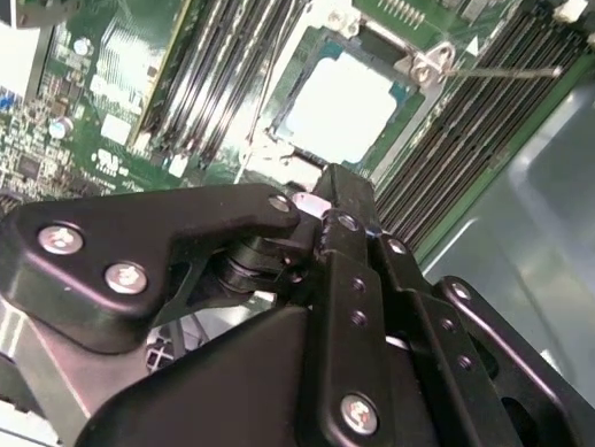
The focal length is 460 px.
| dist the cpu located at (x=341, y=110) to the point at (x=317, y=20) | 42 millimeters |
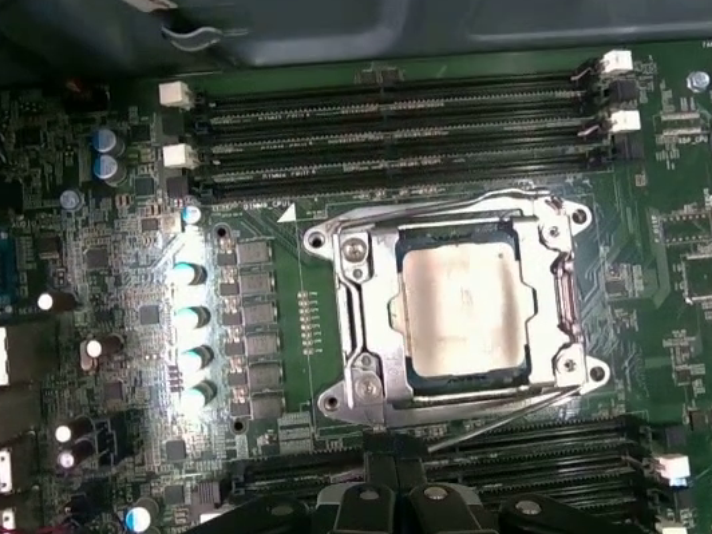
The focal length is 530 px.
| dist the cpu located at (x=459, y=315) to the point at (x=30, y=71) | 164 millimeters |
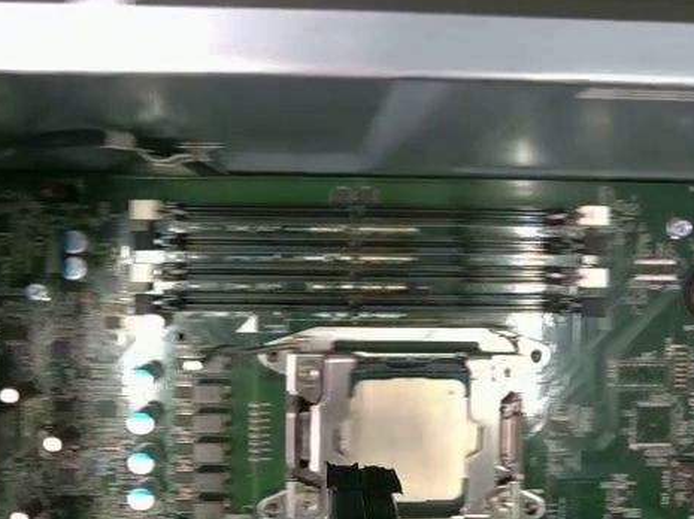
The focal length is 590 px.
| dist the point at (x=330, y=457) to the single cpu located at (x=414, y=427) | 31 millimeters |
